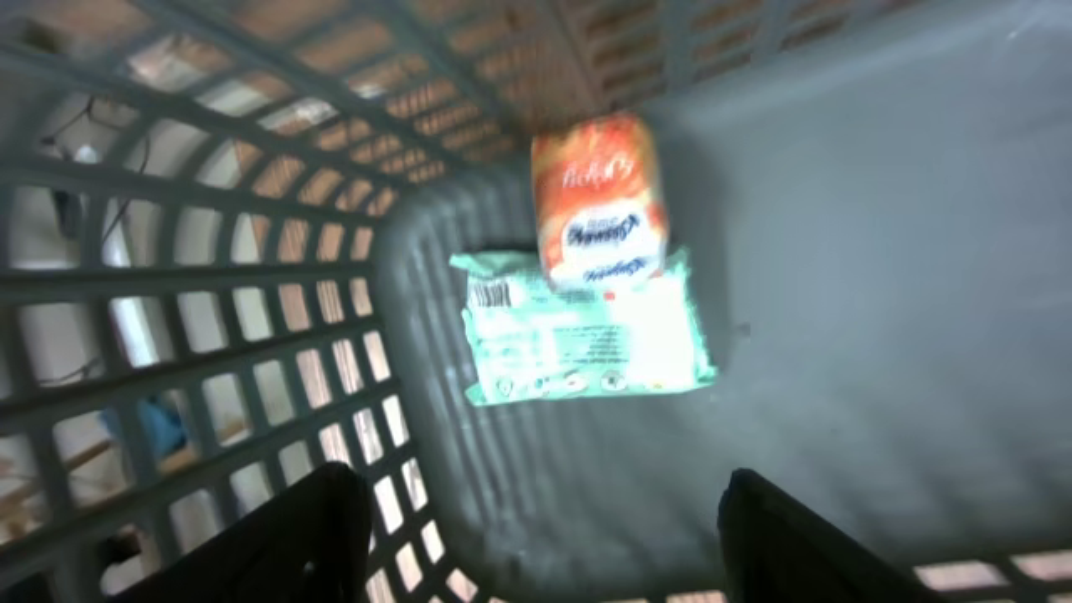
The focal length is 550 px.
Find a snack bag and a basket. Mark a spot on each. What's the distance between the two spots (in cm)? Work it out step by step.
Snack bag: pixel (600, 211), depth: about 22.5 cm
Basket: pixel (252, 190), depth: about 20.7 cm
Offset in the image plane: about 13.5 cm
Depth offset = 22.5 - 20.7 = 1.8 cm
Straight-line distance = sqrt(offset in the image plane^2 + depth offset^2) = sqrt(13.5^2 + 1.8^2) = 13.6 cm
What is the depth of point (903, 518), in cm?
25.1
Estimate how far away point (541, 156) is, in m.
0.25
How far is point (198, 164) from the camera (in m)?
0.18
